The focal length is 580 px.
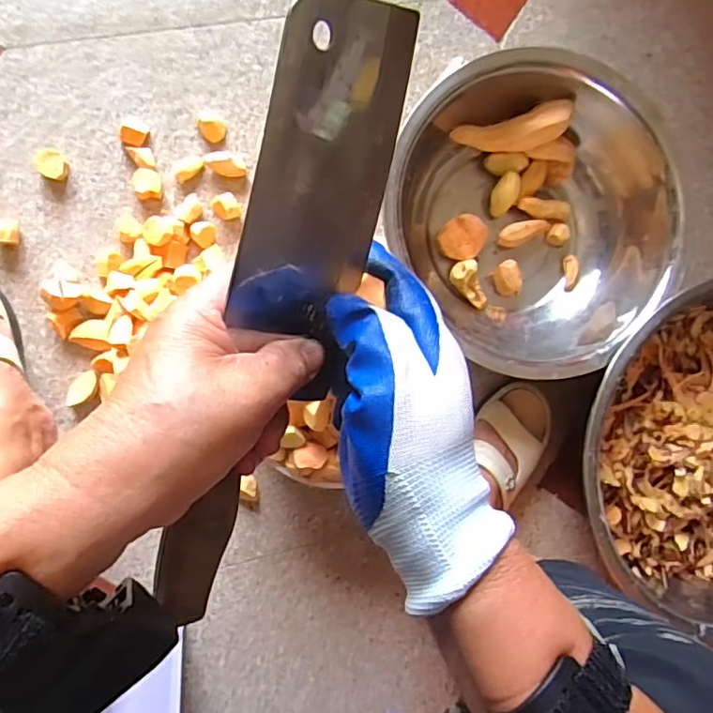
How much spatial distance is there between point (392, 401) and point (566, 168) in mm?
614

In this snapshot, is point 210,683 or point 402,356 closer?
point 402,356

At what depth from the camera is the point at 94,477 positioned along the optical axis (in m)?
0.189

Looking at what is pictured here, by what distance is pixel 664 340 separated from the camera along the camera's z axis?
0.710 metres

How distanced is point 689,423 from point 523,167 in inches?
14.61

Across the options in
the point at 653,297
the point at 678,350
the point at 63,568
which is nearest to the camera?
the point at 63,568

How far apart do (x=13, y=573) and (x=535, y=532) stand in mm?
657

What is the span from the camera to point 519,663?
21.3 centimetres

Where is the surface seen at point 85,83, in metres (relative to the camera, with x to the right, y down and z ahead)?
(-0.302, -0.304, 0.642)

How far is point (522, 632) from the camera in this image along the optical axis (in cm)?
21.5

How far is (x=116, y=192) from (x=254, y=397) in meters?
0.529

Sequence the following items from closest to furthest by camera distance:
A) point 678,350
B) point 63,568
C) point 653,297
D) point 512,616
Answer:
point 63,568 < point 512,616 < point 653,297 < point 678,350

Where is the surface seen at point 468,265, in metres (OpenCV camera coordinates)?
(0.134, -0.108, 0.687)

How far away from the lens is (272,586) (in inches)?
26.74

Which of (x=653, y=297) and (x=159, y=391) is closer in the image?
(x=159, y=391)

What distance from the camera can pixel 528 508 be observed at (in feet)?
2.368

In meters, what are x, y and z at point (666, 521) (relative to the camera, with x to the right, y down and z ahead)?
(0.376, 0.200, 0.699)

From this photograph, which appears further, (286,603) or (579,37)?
(579,37)

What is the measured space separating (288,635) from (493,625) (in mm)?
537

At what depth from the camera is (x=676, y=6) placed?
2.536 feet

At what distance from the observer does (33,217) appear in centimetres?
63.1

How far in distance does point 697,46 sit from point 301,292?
810 millimetres

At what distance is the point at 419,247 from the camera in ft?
2.296
